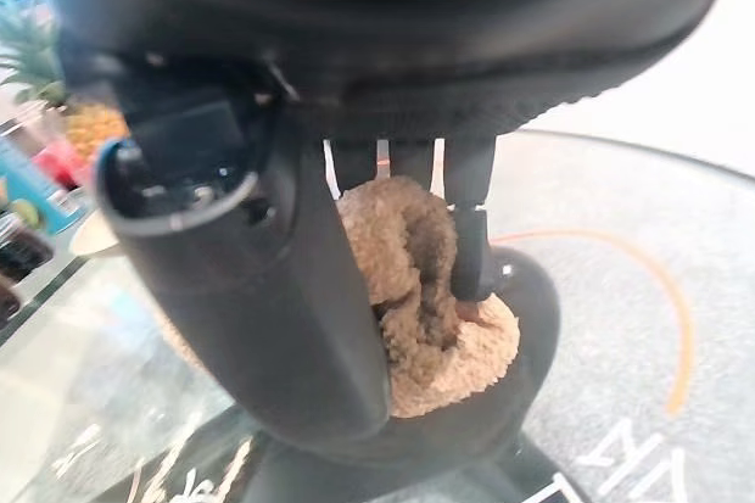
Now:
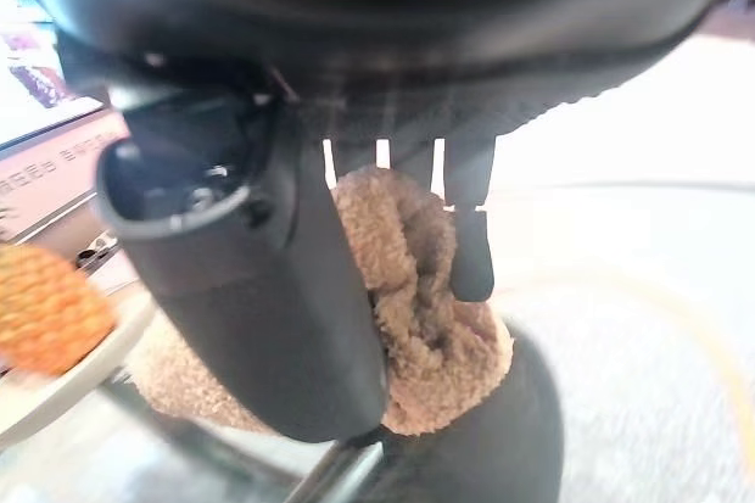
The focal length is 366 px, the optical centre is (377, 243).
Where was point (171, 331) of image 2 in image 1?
hidden
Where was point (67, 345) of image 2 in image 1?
hidden
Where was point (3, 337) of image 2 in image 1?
hidden
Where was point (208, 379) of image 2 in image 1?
hidden
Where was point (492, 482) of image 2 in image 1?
hidden
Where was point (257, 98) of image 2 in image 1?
on the gripper
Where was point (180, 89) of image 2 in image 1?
on the gripper
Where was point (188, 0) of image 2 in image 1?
on the gripper
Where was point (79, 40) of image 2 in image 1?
on the gripper
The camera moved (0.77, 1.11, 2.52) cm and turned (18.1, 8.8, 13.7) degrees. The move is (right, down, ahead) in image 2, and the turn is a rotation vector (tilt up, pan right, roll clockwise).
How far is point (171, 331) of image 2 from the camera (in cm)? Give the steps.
Same point in image 1: hidden, so can't triangulate
Depth by eye ≈ 14.4 cm
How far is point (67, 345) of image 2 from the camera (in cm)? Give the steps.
Same point in image 1: hidden, so can't triangulate
Depth by eye ≈ 30.5 cm
